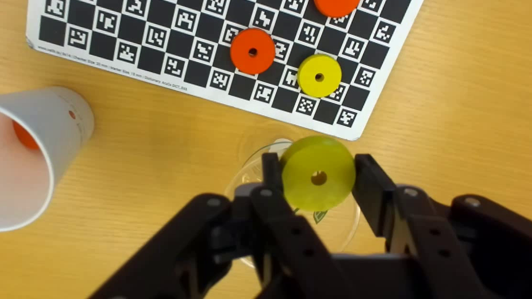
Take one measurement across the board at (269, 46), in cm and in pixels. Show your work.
Actual size ~ 30.8 cm
Endpoints: (31, 46), (401, 46)
Size in pixels = 401 - 31 = 370 px
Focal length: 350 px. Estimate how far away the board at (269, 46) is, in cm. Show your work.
Depth = focal length * actual size / size in pixels = 350 * 30.8 / 370 = 29.1 cm
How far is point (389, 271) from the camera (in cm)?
9.1
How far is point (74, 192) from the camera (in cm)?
34.0
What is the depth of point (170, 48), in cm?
29.4
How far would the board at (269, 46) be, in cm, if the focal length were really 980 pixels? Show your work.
Depth = focal length * actual size / size in pixels = 980 * 30.8 / 370 = 81.6 cm
